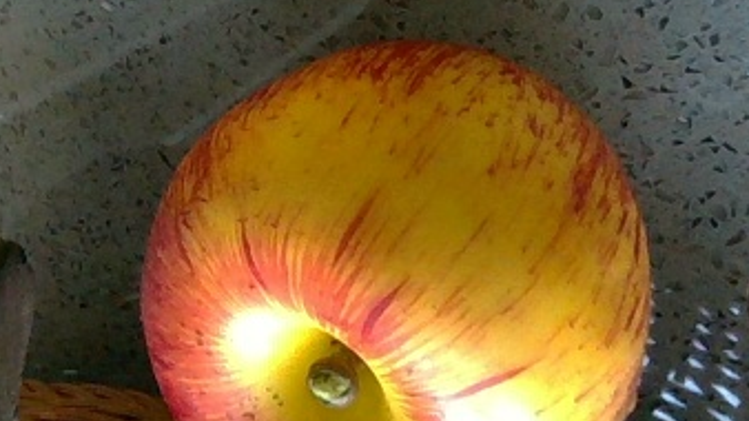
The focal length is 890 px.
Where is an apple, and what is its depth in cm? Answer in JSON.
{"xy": [395, 280], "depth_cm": 10.2}
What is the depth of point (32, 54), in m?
0.20
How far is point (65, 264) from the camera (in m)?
0.22
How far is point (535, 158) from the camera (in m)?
0.11
